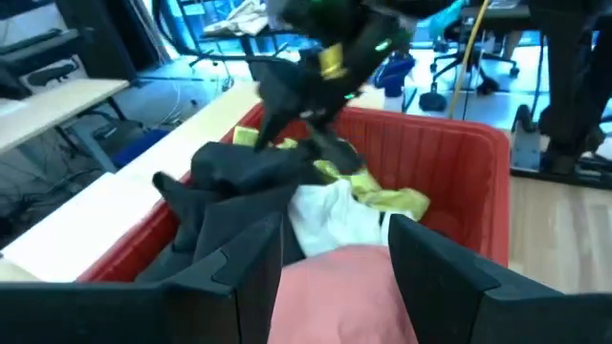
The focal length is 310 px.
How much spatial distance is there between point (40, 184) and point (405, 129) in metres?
3.462

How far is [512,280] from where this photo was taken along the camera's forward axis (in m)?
0.061

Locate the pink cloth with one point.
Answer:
(334,286)

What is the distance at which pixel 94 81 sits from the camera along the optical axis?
2.264m

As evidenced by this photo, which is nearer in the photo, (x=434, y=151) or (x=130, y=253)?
(x=130, y=253)

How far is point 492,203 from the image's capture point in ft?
1.226

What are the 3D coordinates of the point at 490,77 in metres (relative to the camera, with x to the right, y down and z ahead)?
(1.439, -0.771, 2.435)

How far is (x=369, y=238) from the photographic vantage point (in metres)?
0.452

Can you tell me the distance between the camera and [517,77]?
2533 millimetres

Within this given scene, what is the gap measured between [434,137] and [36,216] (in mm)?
3203

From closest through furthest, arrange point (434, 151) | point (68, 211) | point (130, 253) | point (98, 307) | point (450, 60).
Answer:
point (98, 307), point (130, 253), point (434, 151), point (68, 211), point (450, 60)

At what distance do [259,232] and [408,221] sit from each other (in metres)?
0.047

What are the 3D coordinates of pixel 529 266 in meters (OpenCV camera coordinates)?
(0.359, 0.149, 0.498)

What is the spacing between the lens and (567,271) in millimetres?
479

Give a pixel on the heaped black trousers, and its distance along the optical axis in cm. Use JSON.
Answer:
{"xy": [239, 172], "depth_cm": 43.1}

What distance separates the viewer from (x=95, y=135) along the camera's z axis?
3139 millimetres

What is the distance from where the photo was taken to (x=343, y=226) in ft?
1.492

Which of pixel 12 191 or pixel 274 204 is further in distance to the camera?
pixel 12 191

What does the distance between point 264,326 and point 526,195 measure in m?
0.686
